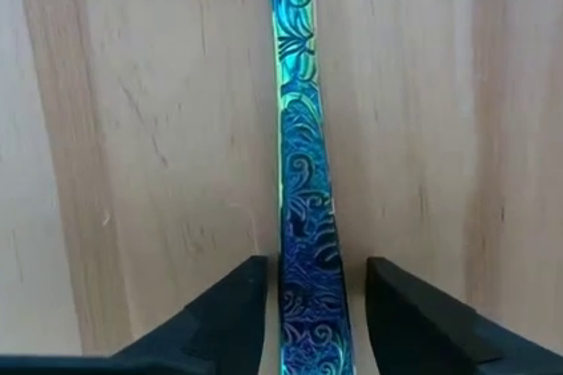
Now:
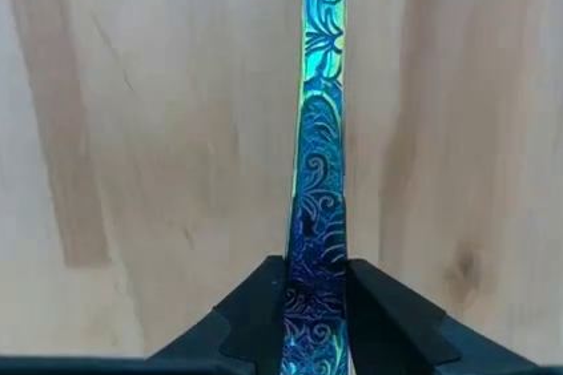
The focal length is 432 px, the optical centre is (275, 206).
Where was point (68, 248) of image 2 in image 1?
[87, 342]
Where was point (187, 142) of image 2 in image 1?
[223, 214]
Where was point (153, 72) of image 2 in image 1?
[185, 135]
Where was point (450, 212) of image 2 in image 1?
[558, 291]
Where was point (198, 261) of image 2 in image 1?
hidden
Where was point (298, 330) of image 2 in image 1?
moved
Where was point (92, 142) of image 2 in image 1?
[116, 218]
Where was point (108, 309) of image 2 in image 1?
out of view
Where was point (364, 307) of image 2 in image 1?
on the gripper
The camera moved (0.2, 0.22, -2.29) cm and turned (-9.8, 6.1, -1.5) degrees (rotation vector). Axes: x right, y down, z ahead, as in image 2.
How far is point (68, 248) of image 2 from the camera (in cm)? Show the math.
In image 1: (87, 342)
Lens distortion: small
Corrected for the turn = (87, 342) rotated by (9.8, -6.1, 1.5) degrees = (35, 264)
Shift in x = 35 - 68 = -33 px
Pixels from centre = 35 - 275 = -240 px
Depth = (focal length × move right - pixels from centre × move ahead) / shift = (432 × 0.2 - (-240) × (-2.29)) / (-33) = (86.4 - 549.6) / (-33) = -463.2 / (-33) = 14.0 cm
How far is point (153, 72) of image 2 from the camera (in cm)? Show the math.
In image 1: (185, 135)
Lens distortion: small
Corrected for the turn = (185, 135) rotated by (9.8, -6.1, 1.5) degrees = (133, 50)
Shift in y = 50 - 72 = -22 px
Pixels from centre = 50 - 206 = -156 px
Depth = (focal length × move down - pixels from centre × move ahead) / shift = (432 × 0.22 - (-156) × (-2.29)) / (-22) = (95.04 - 357.24) / (-22) = -262.2 / (-22) = 11.9 cm
